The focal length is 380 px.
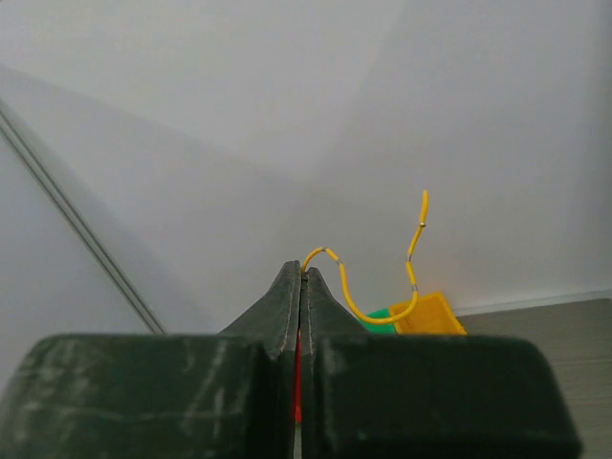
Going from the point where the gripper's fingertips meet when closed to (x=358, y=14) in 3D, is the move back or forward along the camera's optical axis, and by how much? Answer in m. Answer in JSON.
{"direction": "forward", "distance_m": 0.463}

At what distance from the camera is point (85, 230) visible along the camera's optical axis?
988 millimetres

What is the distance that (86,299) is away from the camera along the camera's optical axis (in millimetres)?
967

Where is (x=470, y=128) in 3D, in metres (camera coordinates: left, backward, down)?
(-0.292, -0.664, -0.179)

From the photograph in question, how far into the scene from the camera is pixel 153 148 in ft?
2.72

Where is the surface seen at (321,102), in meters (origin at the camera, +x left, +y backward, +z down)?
(-0.027, -0.697, -0.236)

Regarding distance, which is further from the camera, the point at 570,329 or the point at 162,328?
the point at 162,328

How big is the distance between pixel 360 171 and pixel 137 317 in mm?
798

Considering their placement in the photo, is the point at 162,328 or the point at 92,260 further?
the point at 162,328

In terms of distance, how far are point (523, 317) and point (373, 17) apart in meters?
0.65

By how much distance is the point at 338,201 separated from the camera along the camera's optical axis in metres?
0.80

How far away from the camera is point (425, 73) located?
2.082 feet

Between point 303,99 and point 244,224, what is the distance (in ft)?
1.06

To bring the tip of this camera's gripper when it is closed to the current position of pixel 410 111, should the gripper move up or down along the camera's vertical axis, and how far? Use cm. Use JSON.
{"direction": "up", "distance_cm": 23.0}

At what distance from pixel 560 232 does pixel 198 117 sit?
0.76 m

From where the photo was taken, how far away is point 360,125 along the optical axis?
2.309ft

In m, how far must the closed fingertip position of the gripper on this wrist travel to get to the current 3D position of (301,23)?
0.61

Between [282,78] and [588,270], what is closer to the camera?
[282,78]

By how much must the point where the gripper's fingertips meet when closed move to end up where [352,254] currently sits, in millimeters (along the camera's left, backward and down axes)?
(-106, -711, 41)

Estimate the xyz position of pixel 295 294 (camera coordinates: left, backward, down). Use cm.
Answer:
(0.3, -11.0, 1.9)

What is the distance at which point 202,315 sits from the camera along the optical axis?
1.07 meters

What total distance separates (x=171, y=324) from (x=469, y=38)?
104.4cm

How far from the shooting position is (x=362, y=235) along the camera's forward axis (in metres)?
0.83

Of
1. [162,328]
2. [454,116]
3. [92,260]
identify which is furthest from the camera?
[162,328]

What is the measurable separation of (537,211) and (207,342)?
821 millimetres

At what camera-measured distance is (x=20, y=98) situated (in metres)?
0.84

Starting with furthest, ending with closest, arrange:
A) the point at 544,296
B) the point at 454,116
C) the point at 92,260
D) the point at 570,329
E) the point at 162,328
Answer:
the point at 162,328 > the point at 92,260 > the point at 544,296 > the point at 570,329 > the point at 454,116
